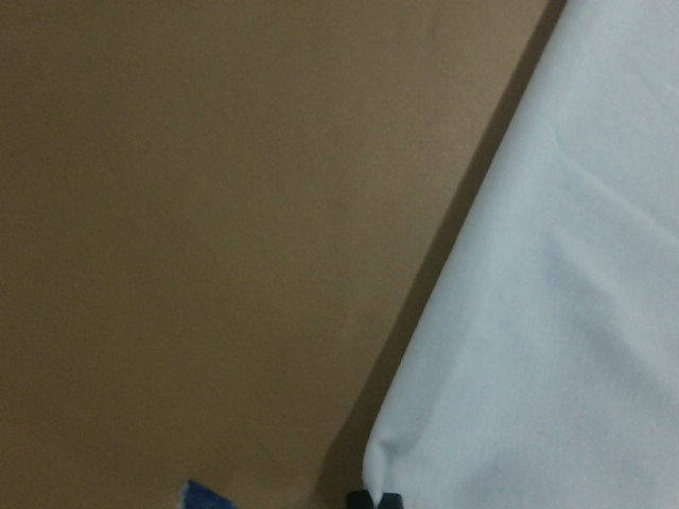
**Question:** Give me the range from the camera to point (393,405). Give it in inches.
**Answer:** Its depth is about 6.4in.

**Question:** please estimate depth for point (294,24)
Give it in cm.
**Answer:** It's about 15.8cm away.

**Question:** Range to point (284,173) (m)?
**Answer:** Estimated at 0.155m.

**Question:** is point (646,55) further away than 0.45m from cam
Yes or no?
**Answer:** no

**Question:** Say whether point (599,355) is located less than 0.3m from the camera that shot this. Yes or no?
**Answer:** yes

